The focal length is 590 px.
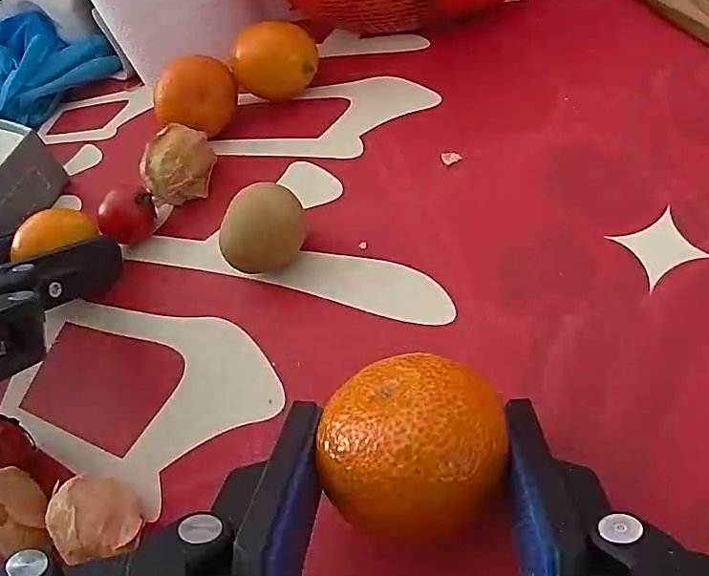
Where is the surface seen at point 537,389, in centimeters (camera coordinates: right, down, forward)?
(4.2, 2.4, 13.0)

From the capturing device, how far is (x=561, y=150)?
169 mm

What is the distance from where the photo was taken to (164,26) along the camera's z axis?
24.3 centimetres

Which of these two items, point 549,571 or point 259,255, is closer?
point 549,571

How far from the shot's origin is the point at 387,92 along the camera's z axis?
0.217 metres

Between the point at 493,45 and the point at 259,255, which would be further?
the point at 493,45

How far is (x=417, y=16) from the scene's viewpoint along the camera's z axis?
0.219 meters

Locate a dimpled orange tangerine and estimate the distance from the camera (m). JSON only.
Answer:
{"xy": [411, 446], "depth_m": 0.094}

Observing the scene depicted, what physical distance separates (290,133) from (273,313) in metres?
0.084

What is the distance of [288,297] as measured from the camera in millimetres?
173

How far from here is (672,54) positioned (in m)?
0.178

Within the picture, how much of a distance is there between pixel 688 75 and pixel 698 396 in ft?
0.391

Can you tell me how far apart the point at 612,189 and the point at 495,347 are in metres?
0.059

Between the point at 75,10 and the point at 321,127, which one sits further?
the point at 75,10

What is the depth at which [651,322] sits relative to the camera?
0.421 ft

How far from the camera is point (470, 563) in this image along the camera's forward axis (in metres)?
0.113

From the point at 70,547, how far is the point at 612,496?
12.6cm

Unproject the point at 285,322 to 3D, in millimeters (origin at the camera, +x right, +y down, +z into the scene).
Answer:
(-20, 10, 168)
